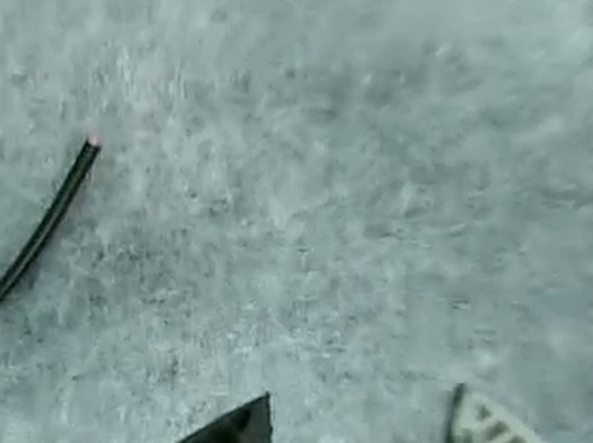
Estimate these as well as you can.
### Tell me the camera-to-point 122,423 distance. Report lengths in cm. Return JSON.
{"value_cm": 19.5}

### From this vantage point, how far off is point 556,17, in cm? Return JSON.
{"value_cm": 18.3}

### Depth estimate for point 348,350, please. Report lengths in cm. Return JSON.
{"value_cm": 18.8}

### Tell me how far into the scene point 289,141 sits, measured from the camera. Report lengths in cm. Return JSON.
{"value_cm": 19.1}

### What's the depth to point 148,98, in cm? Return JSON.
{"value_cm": 19.6}

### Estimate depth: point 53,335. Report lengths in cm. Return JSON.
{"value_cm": 19.9}

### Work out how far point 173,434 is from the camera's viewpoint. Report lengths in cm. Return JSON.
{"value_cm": 19.4}

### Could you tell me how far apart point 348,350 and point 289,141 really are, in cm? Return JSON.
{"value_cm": 4.9}

